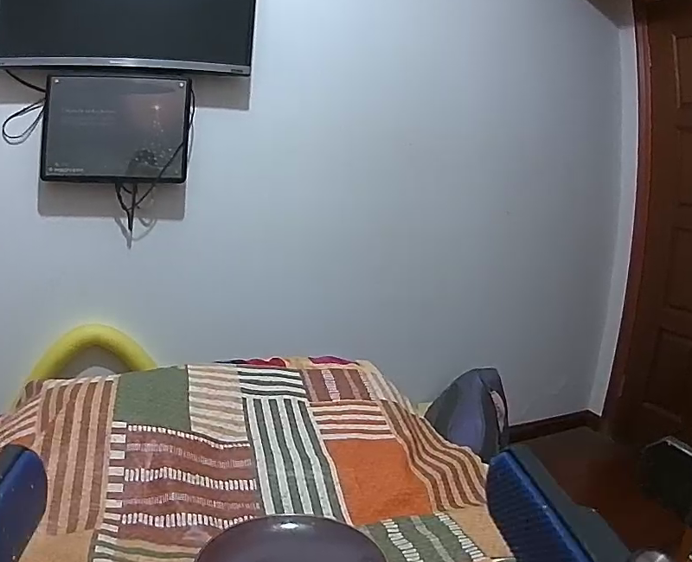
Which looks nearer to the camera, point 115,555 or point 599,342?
point 115,555

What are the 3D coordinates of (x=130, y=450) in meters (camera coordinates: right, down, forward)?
(-0.270, 0.216, 0.612)

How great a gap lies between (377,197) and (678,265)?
1.316m

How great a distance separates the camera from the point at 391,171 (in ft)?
5.443

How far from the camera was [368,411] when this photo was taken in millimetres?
832

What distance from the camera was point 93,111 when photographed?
47.18 inches

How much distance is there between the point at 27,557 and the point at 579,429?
7.750 ft

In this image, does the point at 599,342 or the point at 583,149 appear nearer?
the point at 583,149

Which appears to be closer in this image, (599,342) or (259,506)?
(259,506)

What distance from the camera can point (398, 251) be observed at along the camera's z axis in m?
1.717

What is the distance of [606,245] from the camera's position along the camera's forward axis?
7.104 ft

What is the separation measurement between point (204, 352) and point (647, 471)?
148.2 centimetres

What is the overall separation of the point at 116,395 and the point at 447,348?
136.6 centimetres

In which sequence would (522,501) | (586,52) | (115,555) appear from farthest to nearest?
(586,52) → (115,555) → (522,501)

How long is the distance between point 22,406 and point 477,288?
5.054 ft

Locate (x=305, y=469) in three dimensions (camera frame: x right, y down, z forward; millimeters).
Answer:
(-50, 251, 681)

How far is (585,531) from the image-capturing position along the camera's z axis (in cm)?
8.3

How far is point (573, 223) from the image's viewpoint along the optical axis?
204.5cm

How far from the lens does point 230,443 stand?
0.698 metres

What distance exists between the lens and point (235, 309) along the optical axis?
5.010 feet

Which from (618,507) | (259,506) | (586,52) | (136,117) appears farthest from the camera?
(586,52)

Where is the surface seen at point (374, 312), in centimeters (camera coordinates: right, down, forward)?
(9.1, 10.1, 171.5)

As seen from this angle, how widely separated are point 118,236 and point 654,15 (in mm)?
2334
